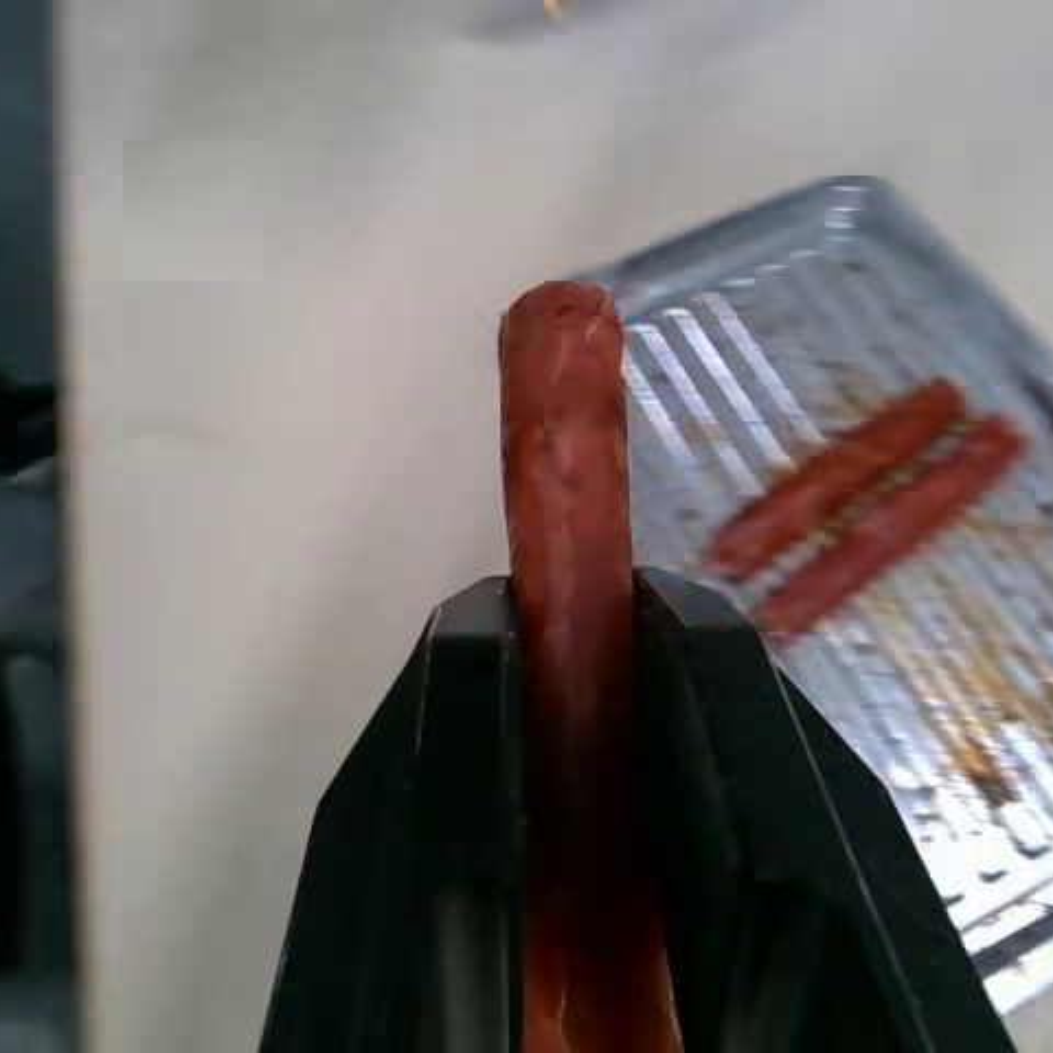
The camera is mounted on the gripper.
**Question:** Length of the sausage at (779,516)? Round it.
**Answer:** ~9 cm

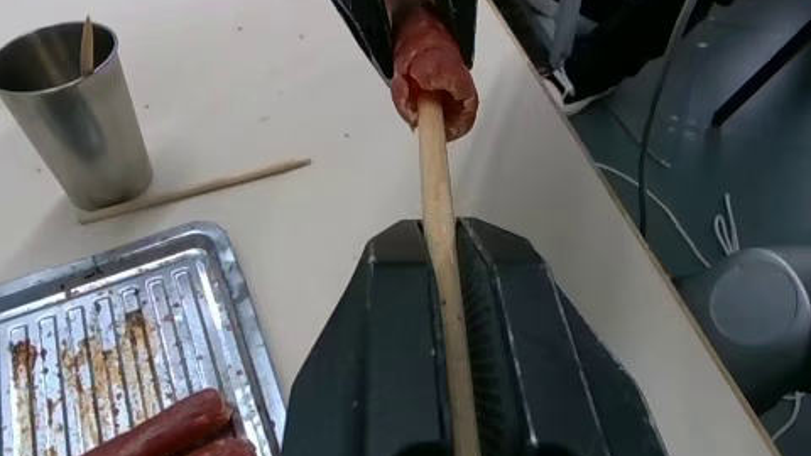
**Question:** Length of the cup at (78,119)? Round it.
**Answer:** ~10 cm

